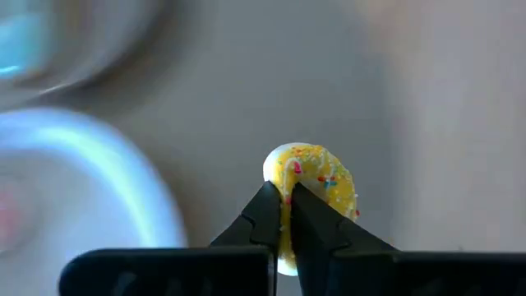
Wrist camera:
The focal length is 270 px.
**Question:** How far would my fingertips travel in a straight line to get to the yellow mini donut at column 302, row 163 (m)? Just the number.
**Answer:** 0.016

